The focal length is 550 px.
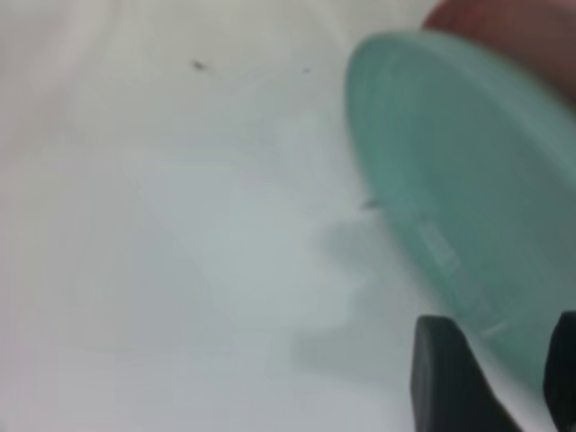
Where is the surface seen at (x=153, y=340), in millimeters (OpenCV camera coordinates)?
(-79, 73, 335)

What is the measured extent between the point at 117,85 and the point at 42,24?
0.197 ft

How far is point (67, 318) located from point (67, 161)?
0.316 ft

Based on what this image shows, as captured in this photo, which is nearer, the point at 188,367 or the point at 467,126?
the point at 467,126

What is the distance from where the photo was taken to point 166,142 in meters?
0.338

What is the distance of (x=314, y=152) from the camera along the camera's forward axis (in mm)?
334

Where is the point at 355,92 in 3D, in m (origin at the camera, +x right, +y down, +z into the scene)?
(0.042, -0.075, 0.322)

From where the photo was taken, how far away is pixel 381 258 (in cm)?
32.9

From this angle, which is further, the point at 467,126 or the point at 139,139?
the point at 139,139

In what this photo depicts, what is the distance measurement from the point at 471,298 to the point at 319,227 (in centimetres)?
9.5

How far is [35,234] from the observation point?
0.340 m

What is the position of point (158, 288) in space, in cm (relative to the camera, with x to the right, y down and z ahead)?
(-7.6, 4.2, 33.5)

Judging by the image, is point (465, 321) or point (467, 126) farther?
point (465, 321)

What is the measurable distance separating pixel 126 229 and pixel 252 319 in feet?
0.311

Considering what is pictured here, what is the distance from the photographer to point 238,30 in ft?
1.112

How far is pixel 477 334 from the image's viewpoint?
12.43 inches

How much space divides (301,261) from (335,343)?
5.3cm

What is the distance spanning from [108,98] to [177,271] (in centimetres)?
11.5

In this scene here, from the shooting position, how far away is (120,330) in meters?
0.336

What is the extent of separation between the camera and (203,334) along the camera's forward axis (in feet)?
1.093

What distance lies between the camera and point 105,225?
0.338 metres
